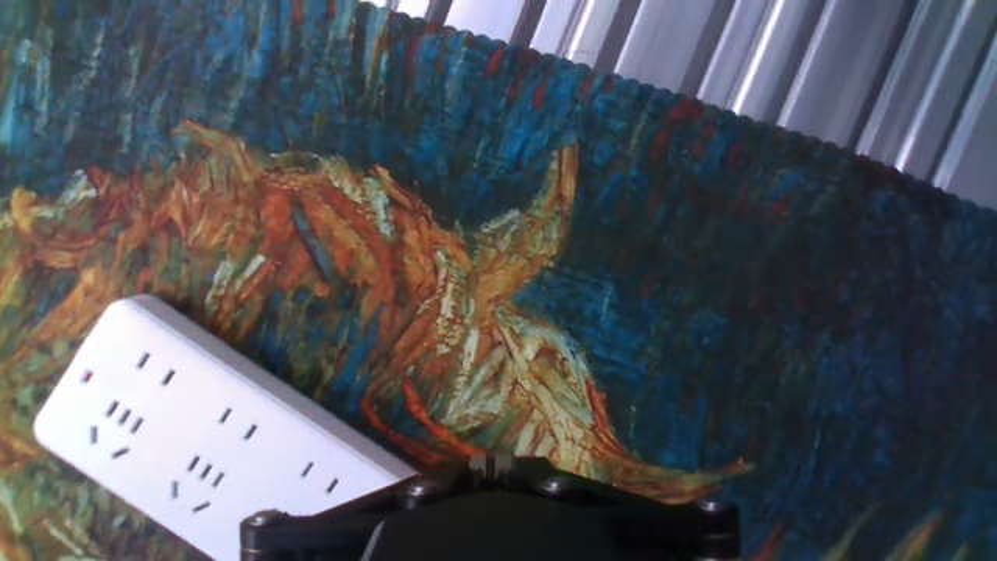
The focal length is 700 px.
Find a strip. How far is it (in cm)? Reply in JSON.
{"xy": [204, 437], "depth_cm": 30.0}
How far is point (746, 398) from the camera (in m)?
0.327
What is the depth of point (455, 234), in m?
0.324
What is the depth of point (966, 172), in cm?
32.3
